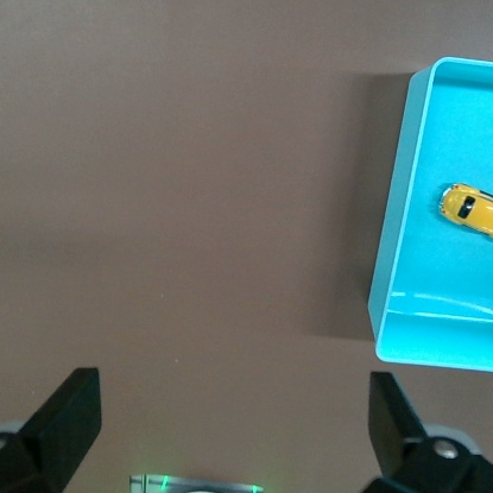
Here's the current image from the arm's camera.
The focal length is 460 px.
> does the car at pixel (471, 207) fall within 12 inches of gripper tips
no
